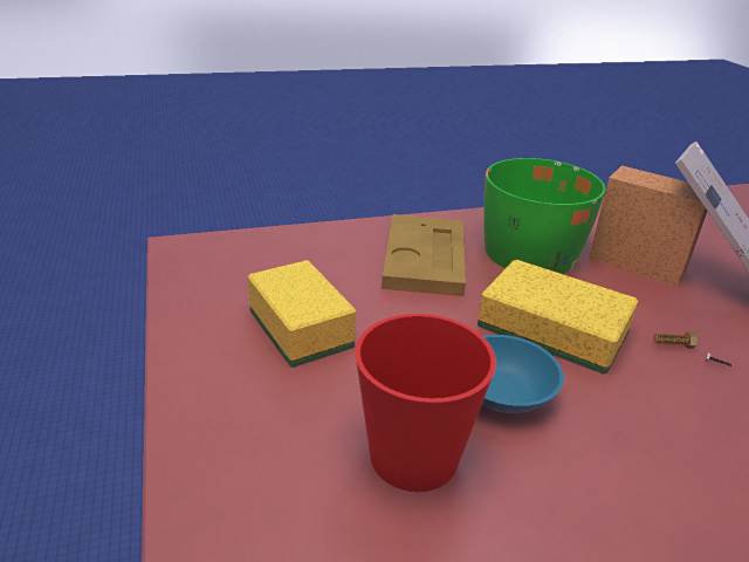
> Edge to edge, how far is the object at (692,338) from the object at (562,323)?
2.0cm.
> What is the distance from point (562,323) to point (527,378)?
5.4cm.
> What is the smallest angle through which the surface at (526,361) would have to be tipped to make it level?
53°.
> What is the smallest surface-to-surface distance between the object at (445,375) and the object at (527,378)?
2.3cm.
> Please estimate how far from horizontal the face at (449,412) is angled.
82°.
